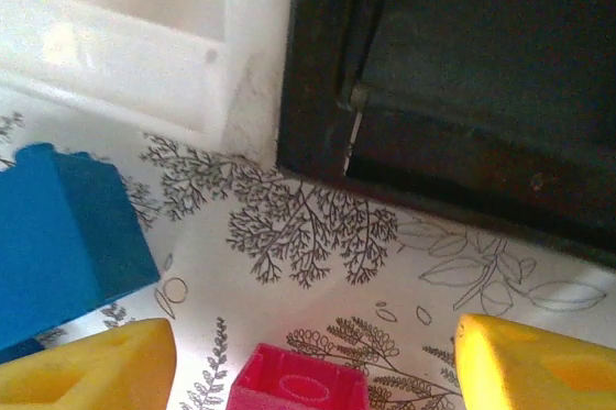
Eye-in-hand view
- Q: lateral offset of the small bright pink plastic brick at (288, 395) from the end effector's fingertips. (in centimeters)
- 0.6 cm left.
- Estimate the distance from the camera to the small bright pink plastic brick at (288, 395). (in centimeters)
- 9.8 cm.
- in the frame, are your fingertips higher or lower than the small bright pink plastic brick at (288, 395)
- Higher.
